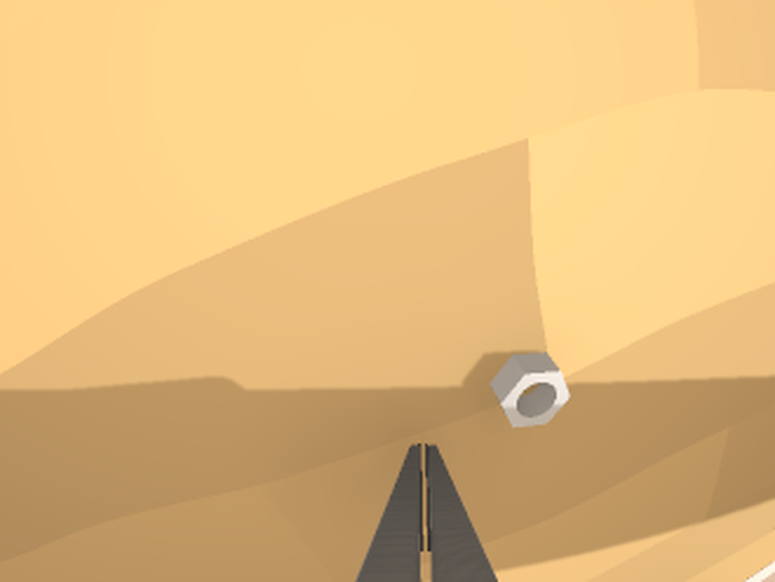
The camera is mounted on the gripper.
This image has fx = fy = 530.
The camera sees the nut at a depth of 130 millimetres.
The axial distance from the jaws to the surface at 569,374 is 13 millimetres.
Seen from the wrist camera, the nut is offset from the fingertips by 29 millimetres right.
